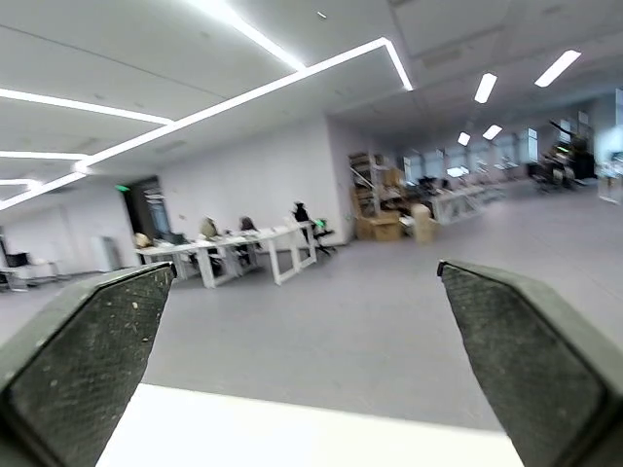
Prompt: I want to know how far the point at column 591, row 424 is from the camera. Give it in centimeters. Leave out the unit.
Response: 4.5

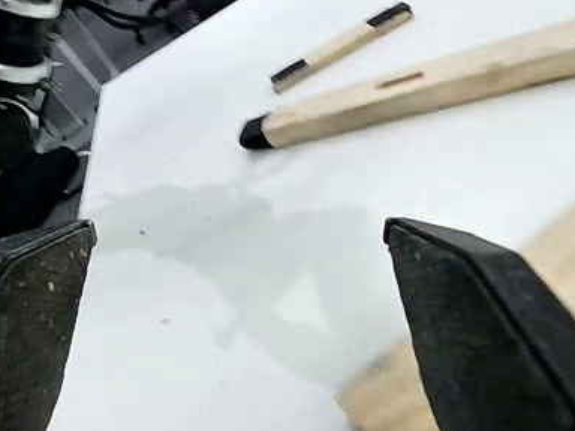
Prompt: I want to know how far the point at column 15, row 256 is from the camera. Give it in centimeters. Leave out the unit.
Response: 6.7

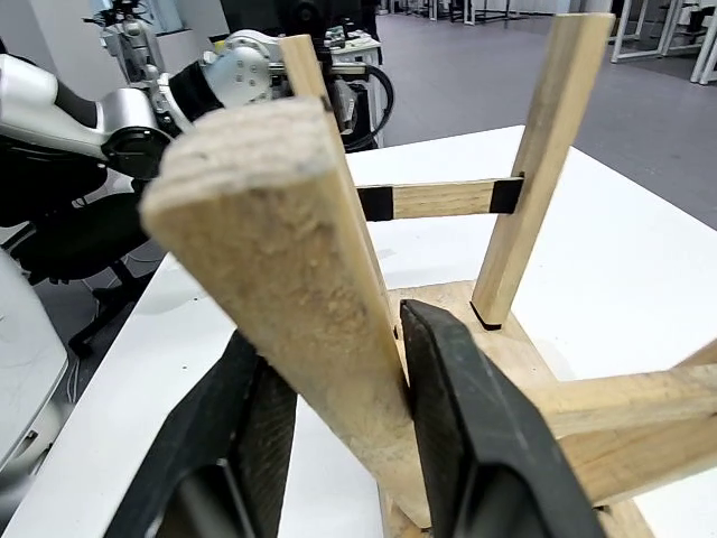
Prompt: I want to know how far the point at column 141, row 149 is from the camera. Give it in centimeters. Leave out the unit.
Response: 33.9

